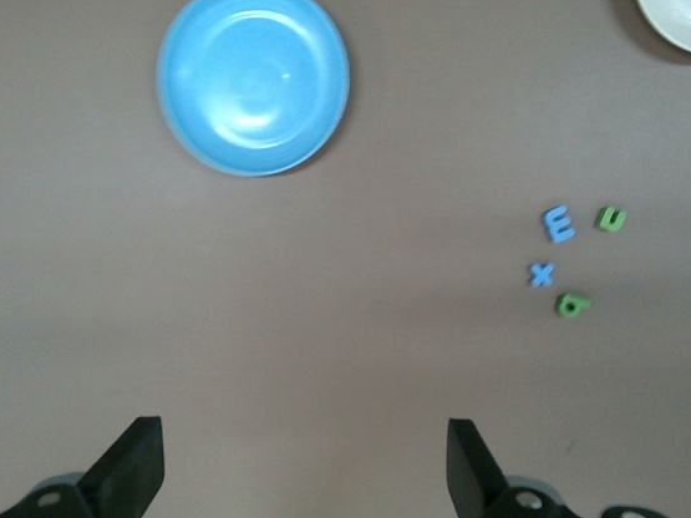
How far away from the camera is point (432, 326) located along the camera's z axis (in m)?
0.567

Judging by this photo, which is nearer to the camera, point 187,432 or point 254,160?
point 254,160

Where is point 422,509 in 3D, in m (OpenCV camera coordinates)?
(0.097, 0.314, 0.601)

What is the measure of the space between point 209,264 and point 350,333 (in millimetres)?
184

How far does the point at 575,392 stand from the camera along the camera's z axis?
57.5 centimetres

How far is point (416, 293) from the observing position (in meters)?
0.561

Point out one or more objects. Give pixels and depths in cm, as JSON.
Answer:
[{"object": "blue plate", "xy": [253, 77], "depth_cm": 52.5}]

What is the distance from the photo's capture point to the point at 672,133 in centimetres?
53.0

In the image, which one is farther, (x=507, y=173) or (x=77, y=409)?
(x=77, y=409)

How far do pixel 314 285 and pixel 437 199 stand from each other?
0.171m

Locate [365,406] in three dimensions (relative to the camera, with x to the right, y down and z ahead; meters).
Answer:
(0.024, 0.179, 0.583)

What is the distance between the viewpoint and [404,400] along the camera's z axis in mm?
581

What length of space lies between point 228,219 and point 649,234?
0.477 m

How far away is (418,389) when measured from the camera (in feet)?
1.898

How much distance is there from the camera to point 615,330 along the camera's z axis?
0.563 metres

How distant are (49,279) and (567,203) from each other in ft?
2.004

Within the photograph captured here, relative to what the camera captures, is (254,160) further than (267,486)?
No

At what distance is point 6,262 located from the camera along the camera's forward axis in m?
0.567
